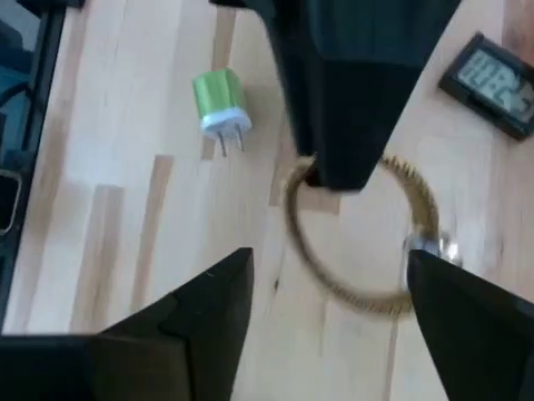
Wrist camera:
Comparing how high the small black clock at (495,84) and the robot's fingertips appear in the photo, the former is higher.
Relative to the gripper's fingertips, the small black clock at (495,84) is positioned 0.10 metres right, 0.05 metres up and 0.13 metres forward.
